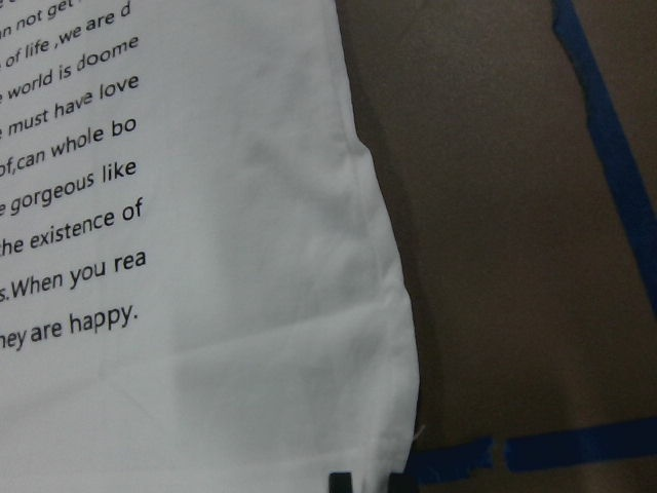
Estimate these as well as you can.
How far is point (139, 287) to point (467, 105), in cm? Leave out the unit.
15.4
How far is point (41, 89) to point (477, 17), in cm? Leave out the unit.
22.2
How far is point (143, 123) to point (455, 415), in cm? Leave out the unit.
18.5
Need depth of point (455, 415) from the camera. Use cm. Leave out the unit.
15.7
With point (467, 105) as zero, what's the depth of point (41, 89), in cm? Leave out the unit.
7.4
